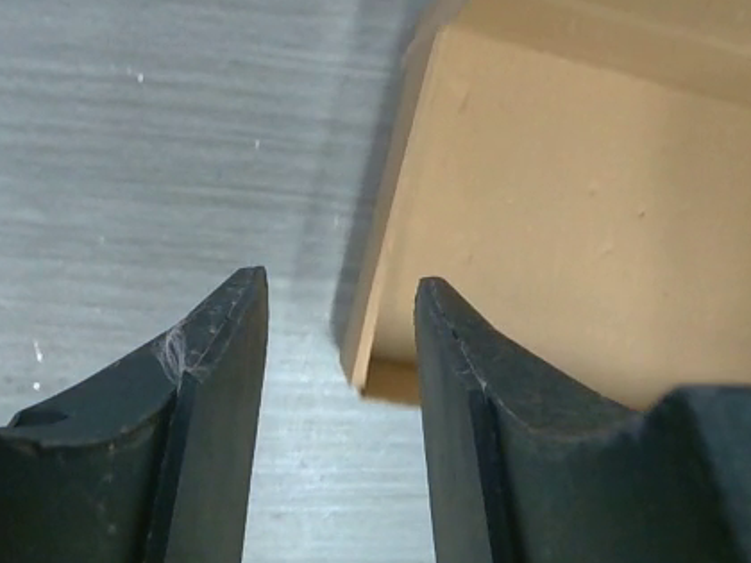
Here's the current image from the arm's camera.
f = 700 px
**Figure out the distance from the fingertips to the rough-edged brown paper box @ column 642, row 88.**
Roughly 28.7 centimetres.

